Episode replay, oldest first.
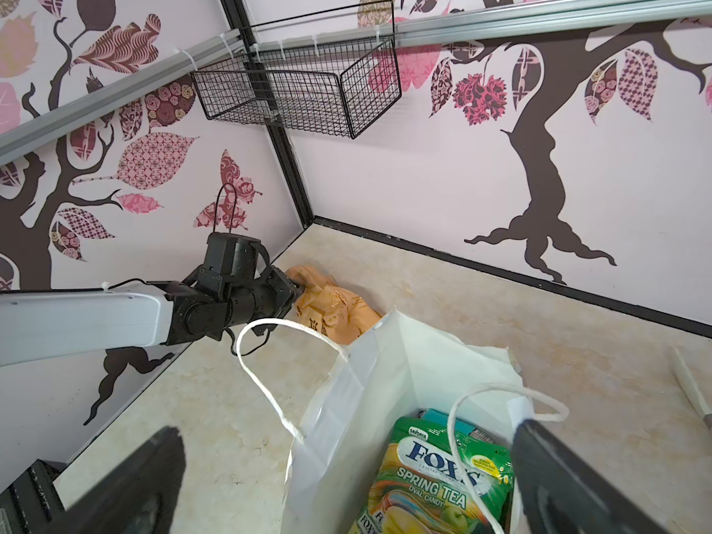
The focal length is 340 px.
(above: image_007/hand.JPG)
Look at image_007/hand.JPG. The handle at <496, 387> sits 262 mm from the gripper's fingertips.
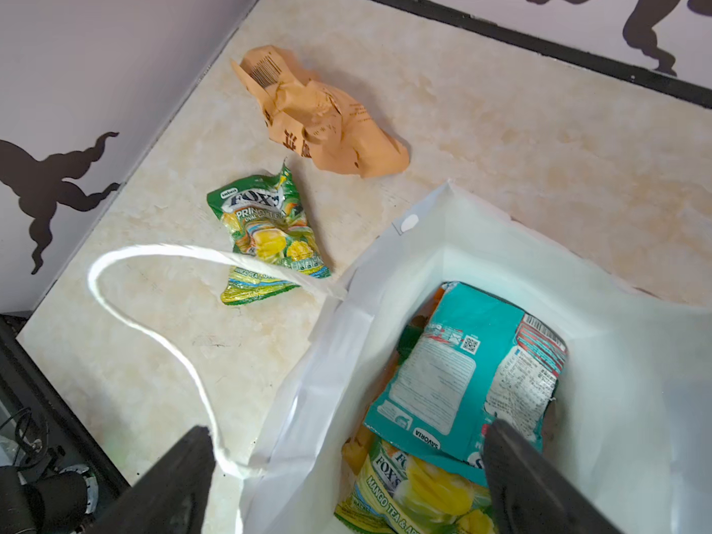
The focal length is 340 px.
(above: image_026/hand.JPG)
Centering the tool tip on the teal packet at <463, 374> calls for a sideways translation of 94 mm to the right.
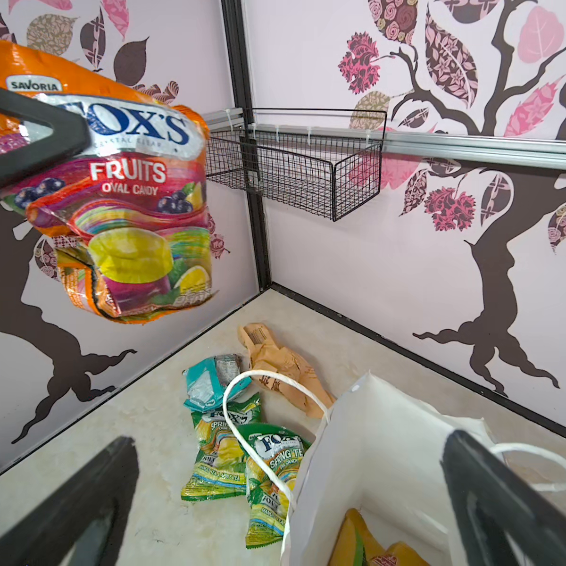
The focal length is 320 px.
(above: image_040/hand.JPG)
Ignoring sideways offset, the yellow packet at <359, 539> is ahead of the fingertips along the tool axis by 148 mm.
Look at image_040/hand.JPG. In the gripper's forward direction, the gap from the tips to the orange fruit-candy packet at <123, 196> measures 113 mm.
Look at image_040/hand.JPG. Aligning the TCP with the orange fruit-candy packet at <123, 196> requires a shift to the left.
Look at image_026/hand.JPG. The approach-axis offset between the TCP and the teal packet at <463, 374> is 134 mm.
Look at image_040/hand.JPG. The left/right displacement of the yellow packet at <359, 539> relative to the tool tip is 90 mm to the right.
